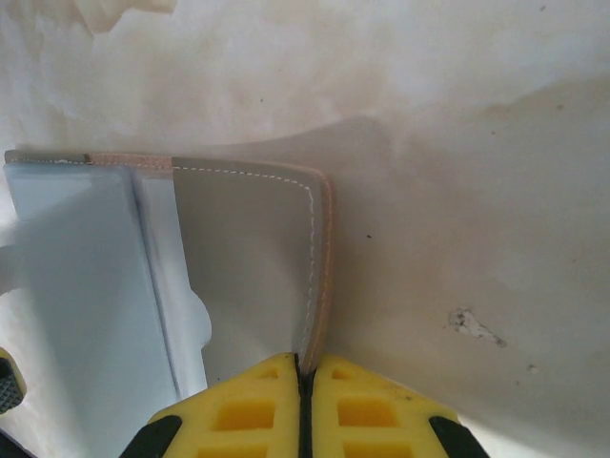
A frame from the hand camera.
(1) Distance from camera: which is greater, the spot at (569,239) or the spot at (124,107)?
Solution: The spot at (124,107) is further.
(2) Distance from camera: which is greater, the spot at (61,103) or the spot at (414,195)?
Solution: The spot at (61,103) is further.
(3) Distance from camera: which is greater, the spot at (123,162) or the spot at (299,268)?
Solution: The spot at (123,162) is further.
